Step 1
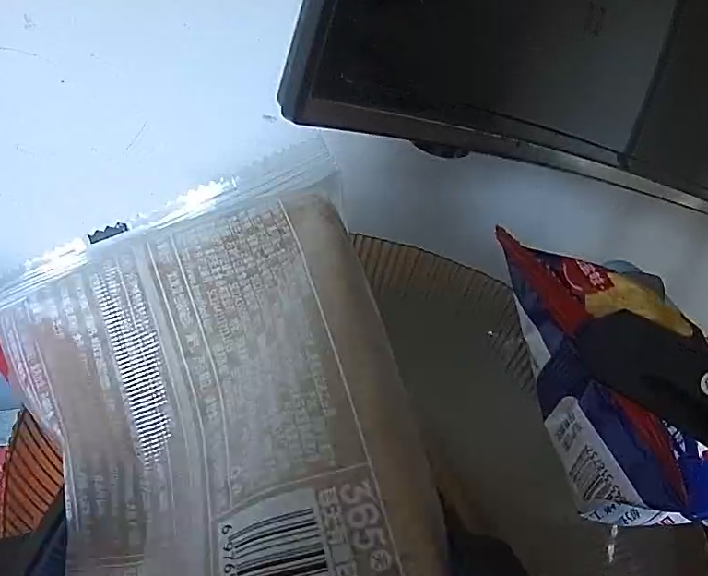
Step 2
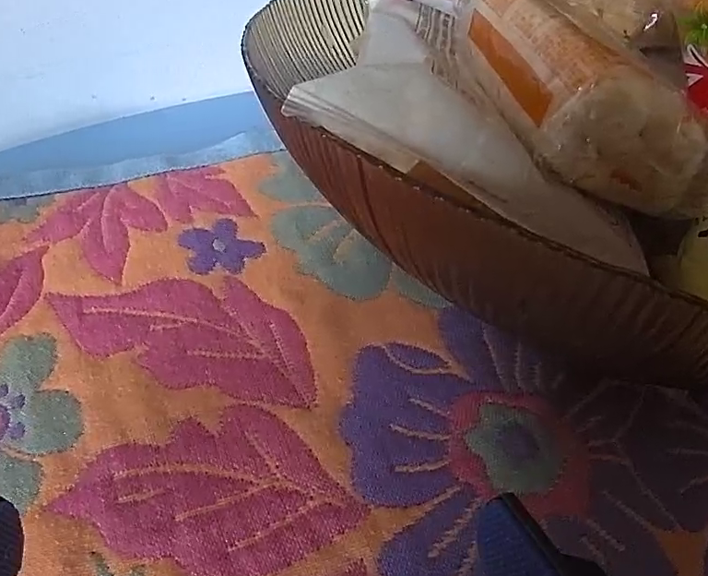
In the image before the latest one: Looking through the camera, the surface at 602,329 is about 0.15m away.
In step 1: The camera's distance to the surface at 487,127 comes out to 0.22m.
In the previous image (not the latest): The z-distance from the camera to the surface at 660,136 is 0.27m.
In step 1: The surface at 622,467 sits 0.15m from the camera.
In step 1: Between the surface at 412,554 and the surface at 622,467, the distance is 0.09m.
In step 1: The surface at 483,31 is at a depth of 0.19m.
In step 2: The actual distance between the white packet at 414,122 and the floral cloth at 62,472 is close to 0.13m.
